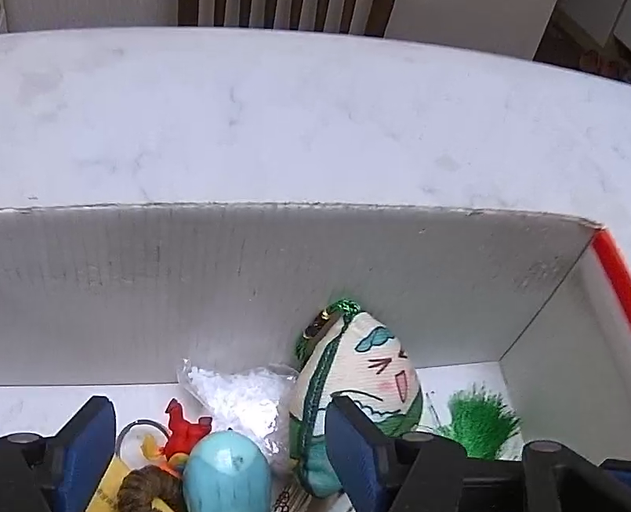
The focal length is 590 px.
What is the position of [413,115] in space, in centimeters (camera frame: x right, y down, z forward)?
(7.9, -11.0, 45.0)

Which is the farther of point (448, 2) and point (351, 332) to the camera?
point (448, 2)

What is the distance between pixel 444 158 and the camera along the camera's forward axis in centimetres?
42.2

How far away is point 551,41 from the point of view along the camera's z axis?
2.563 m

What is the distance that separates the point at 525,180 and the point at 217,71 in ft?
0.821

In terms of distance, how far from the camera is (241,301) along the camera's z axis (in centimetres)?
22.4

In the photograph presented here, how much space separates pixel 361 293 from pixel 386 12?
1.017 m

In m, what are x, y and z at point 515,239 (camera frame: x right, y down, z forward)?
(0.082, -0.007, 0.231)

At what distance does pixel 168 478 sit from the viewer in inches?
7.51

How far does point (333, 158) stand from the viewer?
39.3 centimetres

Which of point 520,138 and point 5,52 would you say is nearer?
point 5,52

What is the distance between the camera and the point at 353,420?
4.82 inches

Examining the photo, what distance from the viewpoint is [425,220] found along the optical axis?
0.701ft

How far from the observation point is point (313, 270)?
0.725ft

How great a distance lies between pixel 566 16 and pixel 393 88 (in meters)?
2.789

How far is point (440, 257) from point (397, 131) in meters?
0.222

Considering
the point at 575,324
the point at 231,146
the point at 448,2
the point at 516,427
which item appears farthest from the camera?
the point at 448,2

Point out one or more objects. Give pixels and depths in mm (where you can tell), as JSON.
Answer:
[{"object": "white cardboard box", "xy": [244, 272], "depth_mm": 213}, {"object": "pale marble tabletop", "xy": [228, 116], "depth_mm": 399}, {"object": "red figurine", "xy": [185, 427], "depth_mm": 203}, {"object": "small turquoise egg-shaped toy", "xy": [228, 492], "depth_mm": 185}, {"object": "dumpling-shaped plush", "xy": [357, 382]}, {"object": "green tassel", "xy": [479, 421], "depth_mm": 276}]
